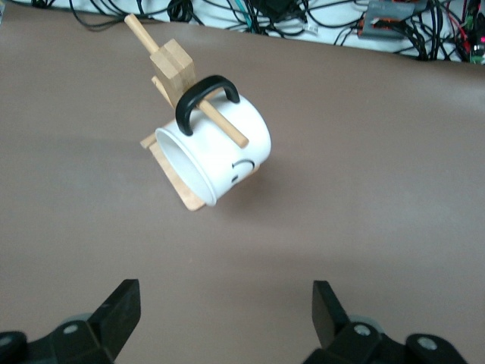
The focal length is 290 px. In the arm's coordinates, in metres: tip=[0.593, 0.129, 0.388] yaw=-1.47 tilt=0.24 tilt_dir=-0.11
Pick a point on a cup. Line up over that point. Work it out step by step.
Cup: pixel (220, 156)
Where the gripper would land: (230, 249)
Gap right in the picture ~ -0.007 m
Gap up in the picture ~ 0.103 m
Picture right, in the arm's axes = (cos(yaw), sin(yaw)) = (cos(-1.47), sin(-1.47)) = (0.101, -0.995)
Picture up, in the arm's axes = (-sin(yaw), cos(yaw)) = (0.995, 0.101)
Move = gap right * picture right + gap up * picture up = -0.007 * (0.101, -0.995) + 0.103 * (0.995, 0.101) = (0.102, 0.017) m
Goal = tip + move = (0.593, 0.129) + (0.102, 0.017) = (0.695, 0.146) m
Distance to move = sqrt(0.102**2 + 0.017**2) = 0.103 m
Lined up already (within 0.02 m)? 0.103 >= 0.02, so no
